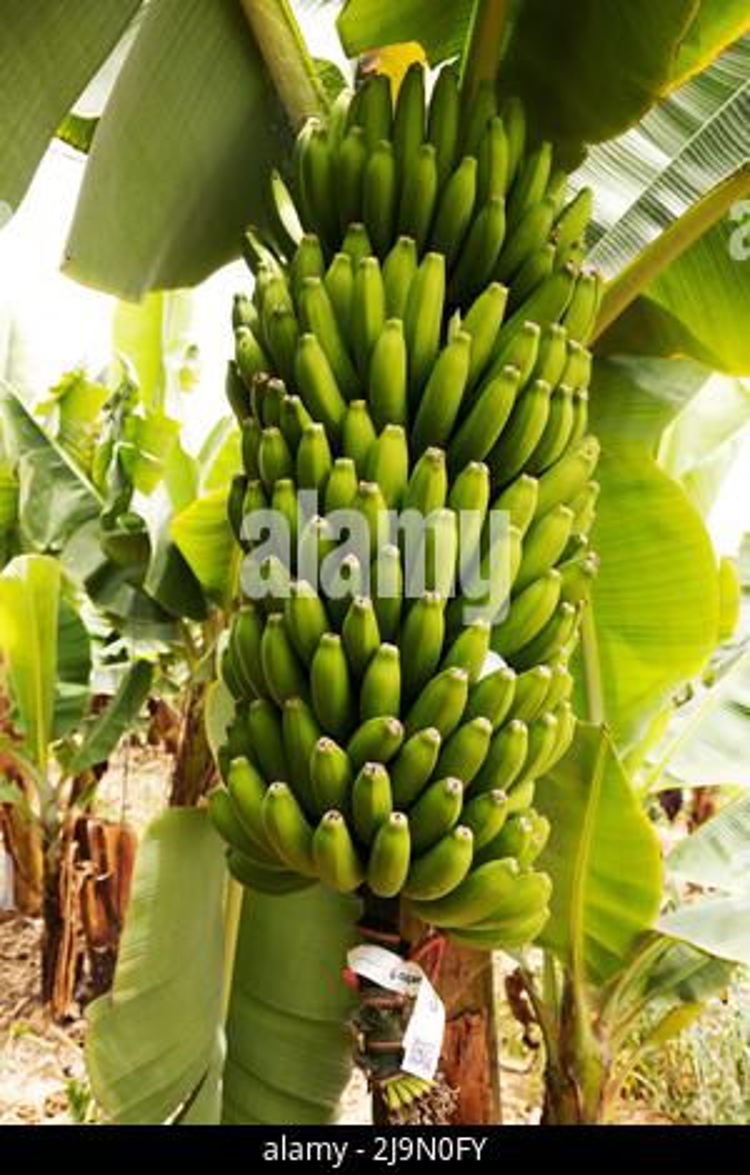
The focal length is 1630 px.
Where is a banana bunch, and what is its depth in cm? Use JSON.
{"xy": [451, 443], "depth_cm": 197.7}
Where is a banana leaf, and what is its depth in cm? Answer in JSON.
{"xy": [596, 861], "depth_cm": 239.4}
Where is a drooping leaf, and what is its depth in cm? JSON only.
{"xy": [163, 978], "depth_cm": 221.7}
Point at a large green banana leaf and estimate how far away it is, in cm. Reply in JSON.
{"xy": [191, 983], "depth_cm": 226.1}
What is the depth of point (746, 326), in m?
2.354
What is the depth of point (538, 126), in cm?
224.6
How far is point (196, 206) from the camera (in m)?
2.276
